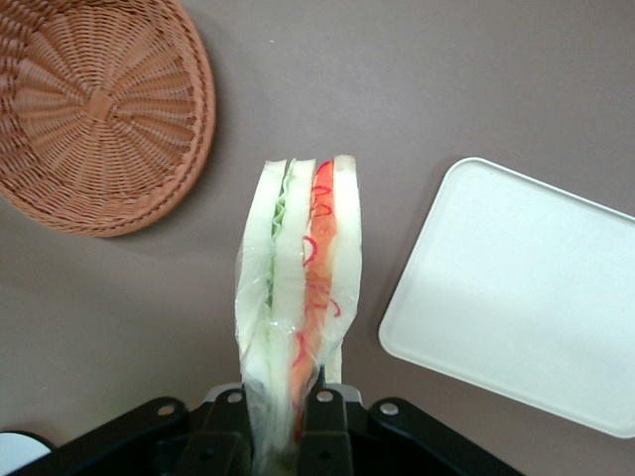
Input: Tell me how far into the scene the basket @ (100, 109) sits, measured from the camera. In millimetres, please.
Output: 447 millimetres
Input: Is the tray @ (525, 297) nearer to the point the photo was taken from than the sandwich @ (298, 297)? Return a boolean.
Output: False
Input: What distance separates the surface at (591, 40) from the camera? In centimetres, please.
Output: 42.2 centimetres
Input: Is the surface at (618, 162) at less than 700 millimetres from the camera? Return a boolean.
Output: True
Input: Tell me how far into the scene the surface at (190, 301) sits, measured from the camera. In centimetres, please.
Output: 50.6 centimetres
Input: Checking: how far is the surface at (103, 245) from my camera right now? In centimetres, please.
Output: 49.7 centimetres
